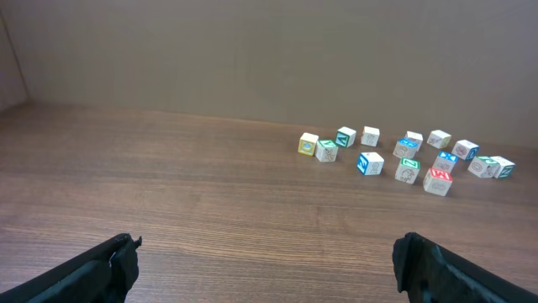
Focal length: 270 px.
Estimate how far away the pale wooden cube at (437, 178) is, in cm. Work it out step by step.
Actual size: about 3.7 cm
Opposite edges: (434, 193), (440, 171)
Size in the image = sqrt((440 - 434)^2 + (193 - 171)^2) = 23 px
Distance = focal length * actual size / size in the image = 270 * 3.7 / 23 = 43.4 cm
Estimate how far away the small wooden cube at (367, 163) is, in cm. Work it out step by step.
Actual size: about 4.1 cm
Opposite edges: (357, 163), (382, 163)
Size in the image = 382 - 357 = 25 px
Distance = focal length * actual size / size in the image = 270 * 4.1 / 25 = 44.3 cm
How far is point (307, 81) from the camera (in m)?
0.585
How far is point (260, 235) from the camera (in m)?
0.330
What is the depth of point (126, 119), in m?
0.570
